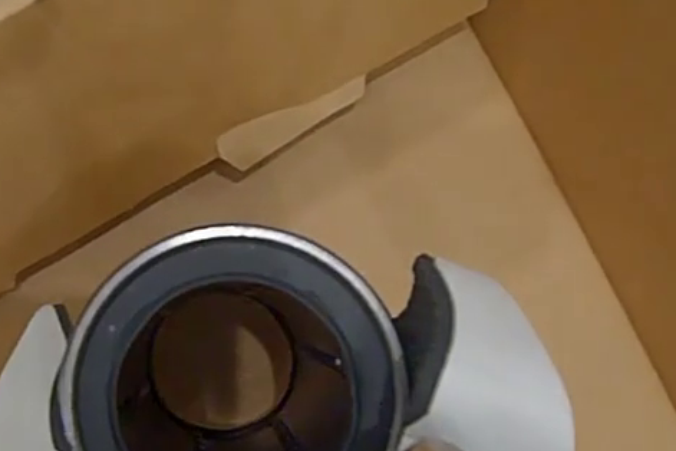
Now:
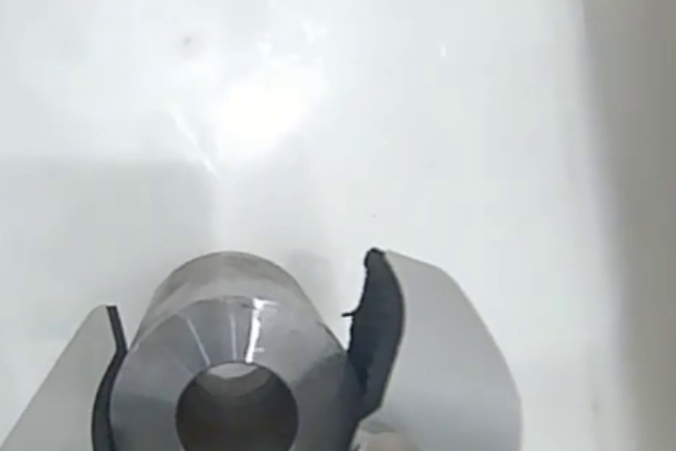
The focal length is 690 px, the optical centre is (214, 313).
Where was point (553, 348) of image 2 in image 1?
out of view
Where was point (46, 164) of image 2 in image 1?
out of view
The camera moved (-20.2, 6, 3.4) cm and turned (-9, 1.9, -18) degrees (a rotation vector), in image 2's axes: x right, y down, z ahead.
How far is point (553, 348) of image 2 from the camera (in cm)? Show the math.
Match in image 1: out of view, so can't triangulate
Depth by eye ~ 15.5 cm
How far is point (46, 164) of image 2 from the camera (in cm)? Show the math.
Match in image 1: out of view, so can't triangulate
Depth by eye ~ 14.7 cm
